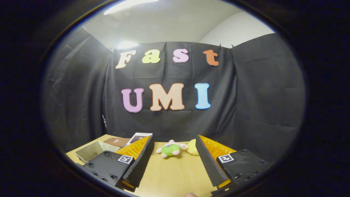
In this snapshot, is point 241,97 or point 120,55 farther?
point 120,55

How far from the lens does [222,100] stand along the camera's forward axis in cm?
90.6

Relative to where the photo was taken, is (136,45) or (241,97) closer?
(241,97)

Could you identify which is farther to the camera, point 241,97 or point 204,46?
point 204,46

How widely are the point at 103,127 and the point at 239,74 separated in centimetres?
191.1

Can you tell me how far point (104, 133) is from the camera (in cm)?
81.9

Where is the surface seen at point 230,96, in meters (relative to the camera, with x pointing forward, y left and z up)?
(0.933, -0.632, 0.069)

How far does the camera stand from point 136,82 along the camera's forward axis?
3.168 ft

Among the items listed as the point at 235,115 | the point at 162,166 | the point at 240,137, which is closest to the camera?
the point at 162,166

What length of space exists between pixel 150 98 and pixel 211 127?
0.77 meters

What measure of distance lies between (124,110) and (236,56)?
1655 mm

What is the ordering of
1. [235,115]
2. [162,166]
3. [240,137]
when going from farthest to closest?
[235,115] > [240,137] > [162,166]

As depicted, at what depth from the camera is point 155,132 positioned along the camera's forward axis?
37.30 inches

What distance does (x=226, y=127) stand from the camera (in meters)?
0.93

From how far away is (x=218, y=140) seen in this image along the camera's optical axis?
913 millimetres

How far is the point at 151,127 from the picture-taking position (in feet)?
3.12

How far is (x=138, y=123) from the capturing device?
0.95 meters

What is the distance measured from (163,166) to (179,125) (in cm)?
56.4

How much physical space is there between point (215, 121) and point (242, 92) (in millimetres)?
515

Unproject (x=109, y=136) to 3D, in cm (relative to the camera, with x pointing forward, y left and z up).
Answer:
(73.7, 77.3, -45.6)

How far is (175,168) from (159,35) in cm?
265.1

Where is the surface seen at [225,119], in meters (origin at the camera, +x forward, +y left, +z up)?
(0.921, -0.554, -0.228)

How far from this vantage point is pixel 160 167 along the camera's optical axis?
406mm
